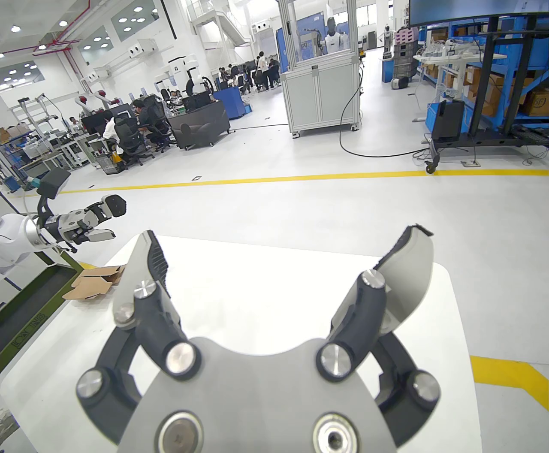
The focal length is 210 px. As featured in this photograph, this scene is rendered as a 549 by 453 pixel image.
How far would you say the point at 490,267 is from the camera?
3.104 feet

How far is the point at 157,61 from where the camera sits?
5202 millimetres

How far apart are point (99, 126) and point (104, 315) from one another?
3.293m

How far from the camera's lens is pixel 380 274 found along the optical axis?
76 millimetres

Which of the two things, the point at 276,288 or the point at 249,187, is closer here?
the point at 276,288

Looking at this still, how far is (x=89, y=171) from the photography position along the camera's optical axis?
364.6 cm

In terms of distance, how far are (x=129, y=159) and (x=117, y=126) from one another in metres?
0.626

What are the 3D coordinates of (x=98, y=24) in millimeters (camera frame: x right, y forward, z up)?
(-4191, 4466, 4604)

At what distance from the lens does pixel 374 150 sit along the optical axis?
7.321 feet

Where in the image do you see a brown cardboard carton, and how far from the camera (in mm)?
(92, 280), 607 mm

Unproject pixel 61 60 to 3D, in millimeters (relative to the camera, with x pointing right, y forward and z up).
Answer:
(-4823, 4215, 3535)

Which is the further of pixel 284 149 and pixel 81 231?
pixel 284 149

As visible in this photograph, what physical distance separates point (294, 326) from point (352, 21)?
3.100 m

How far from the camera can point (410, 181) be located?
165.6cm

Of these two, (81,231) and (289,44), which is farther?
(289,44)

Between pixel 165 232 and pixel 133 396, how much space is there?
2030 mm

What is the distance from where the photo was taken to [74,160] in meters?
3.403

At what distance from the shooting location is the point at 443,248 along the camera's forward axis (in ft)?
3.635
